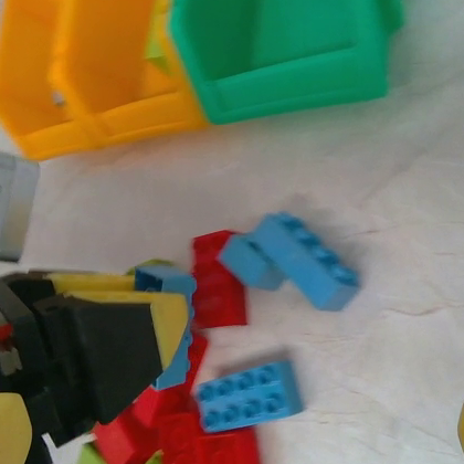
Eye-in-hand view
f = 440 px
<question>Is the gripper more to the left than the blue lego at 261,394 is? Answer yes or no.</question>
<answer>yes</answer>
<question>Could you estimate how far the blue brick at 242,256 is from the camera? No need to be exact. Don't use digits.</question>
<answer>twenty-six centimetres</answer>
<question>Suppose you drive the end effector forward by 6 centimetres. Would you still come up short of the blue lego at 261,394? Answer yes or no.</question>
<answer>yes</answer>
